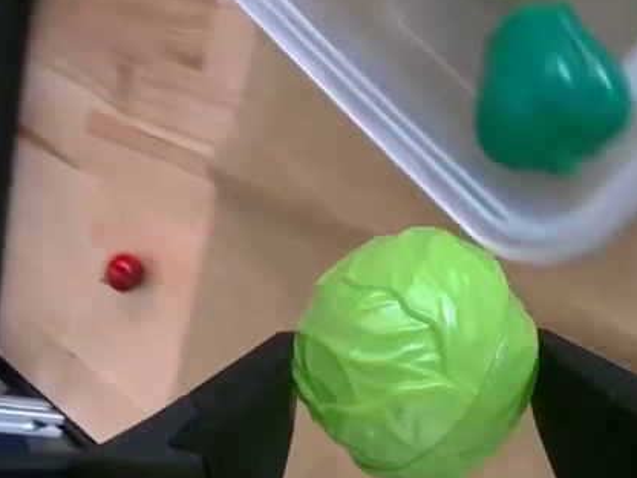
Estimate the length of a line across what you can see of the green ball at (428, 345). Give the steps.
Actual size: about 4.4 cm
Opposite edges: (329, 435), (504, 277)
Size in pixels = sqrt((504 - 329)^2 + (435 - 277)^2) = 236 px
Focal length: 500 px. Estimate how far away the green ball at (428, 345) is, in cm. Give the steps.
Depth = focal length * actual size / size in pixels = 500 * 4.4 / 236 = 9.3 cm
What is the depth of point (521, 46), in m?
0.15
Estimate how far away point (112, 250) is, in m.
0.33
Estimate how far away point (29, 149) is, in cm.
37.1
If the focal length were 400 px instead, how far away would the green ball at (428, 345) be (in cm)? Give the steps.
Depth = focal length * actual size / size in pixels = 400 * 4.4 / 236 = 7.5 cm
